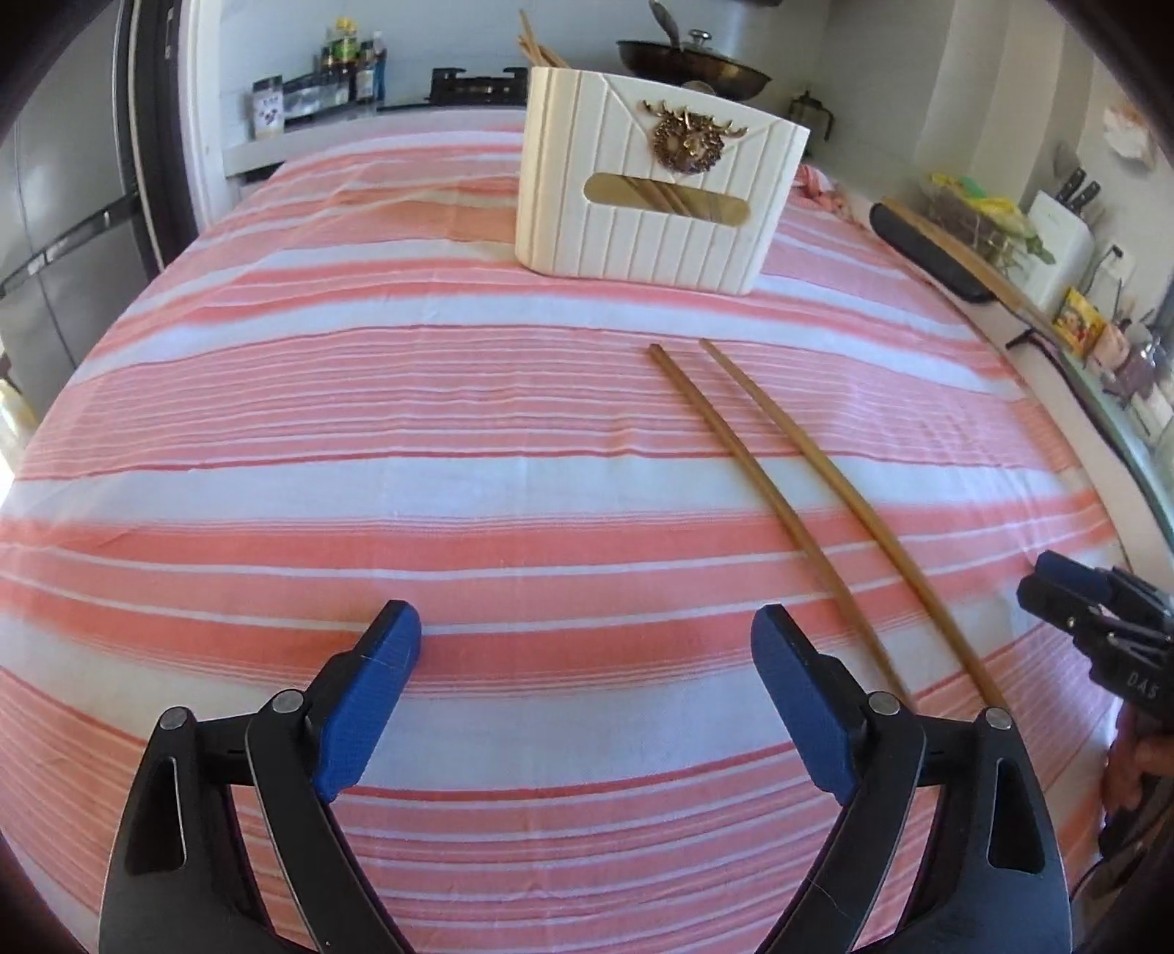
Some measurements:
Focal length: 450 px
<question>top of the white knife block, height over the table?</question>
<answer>Approx. 0.109 m</answer>
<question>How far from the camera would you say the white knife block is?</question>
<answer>Approx. 0.170 m</answer>
